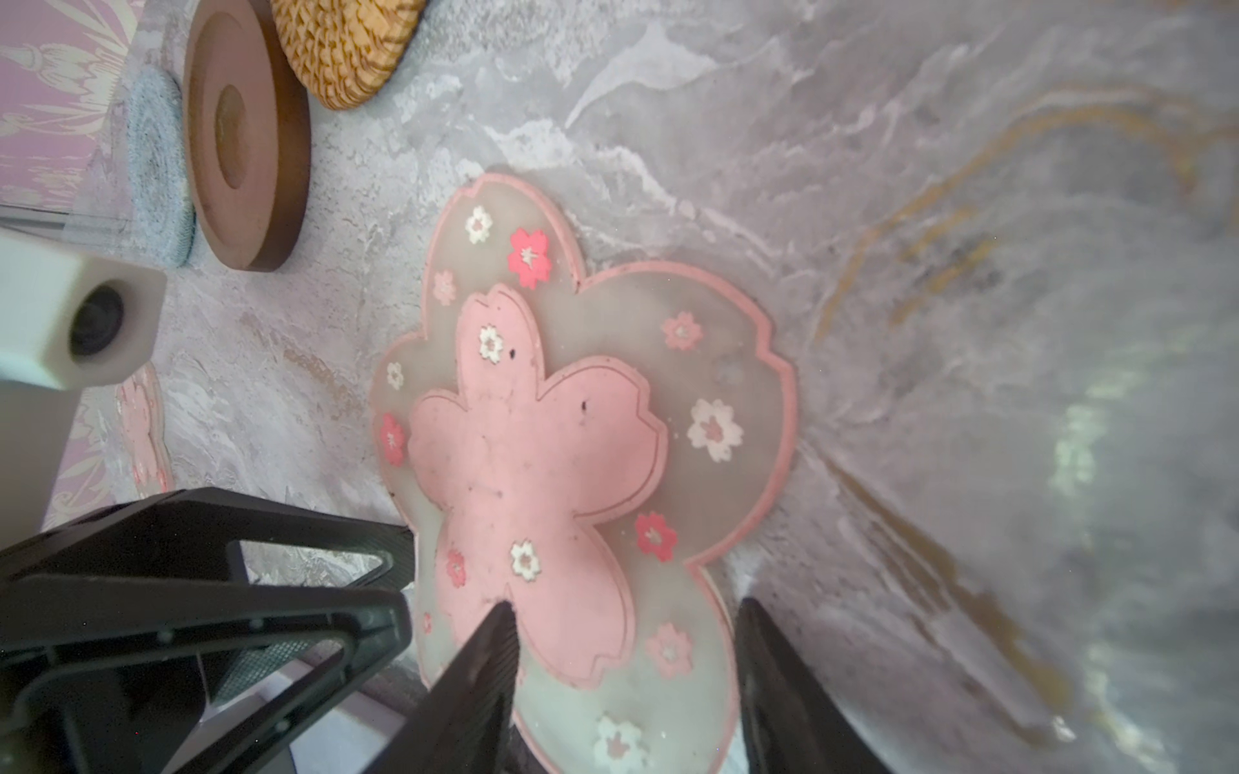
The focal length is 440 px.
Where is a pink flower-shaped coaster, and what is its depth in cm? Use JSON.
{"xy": [587, 407], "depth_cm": 10.9}
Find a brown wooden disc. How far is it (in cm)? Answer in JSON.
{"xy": [247, 106], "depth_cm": 18.6}
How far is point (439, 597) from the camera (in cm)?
15.0
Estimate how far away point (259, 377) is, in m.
0.229
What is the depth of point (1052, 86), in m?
0.062
